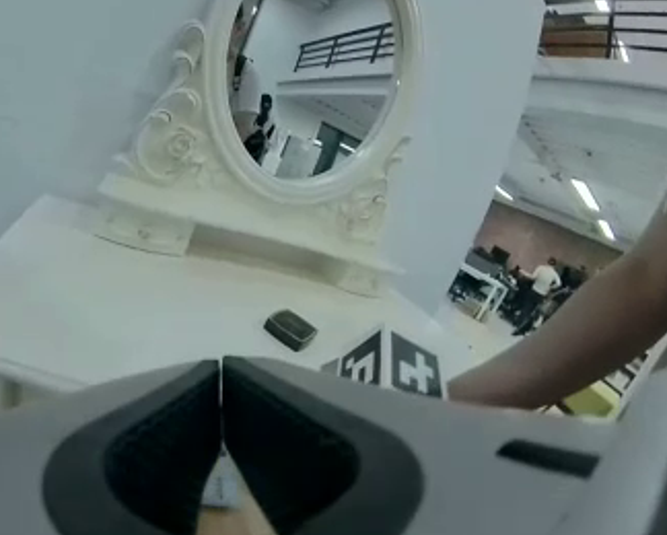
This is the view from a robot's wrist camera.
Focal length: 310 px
Between the point at column 429, row 130 and the point at column 262, row 85, which is nearer the lens? Return JSON.
=> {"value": "point at column 262, row 85"}
Between the point at column 365, row 29 and the point at column 5, row 295, which is nearer the lens? Return JSON.
=> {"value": "point at column 5, row 295"}
Between the point at column 462, row 89 and the point at column 97, row 60, which is nearer the lens? Return JSON.
=> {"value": "point at column 97, row 60"}
Measure the straight-line distance from the point at column 97, row 60 to the point at column 462, row 89. (Unit: mm) Return JSON.
=> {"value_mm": 1006}
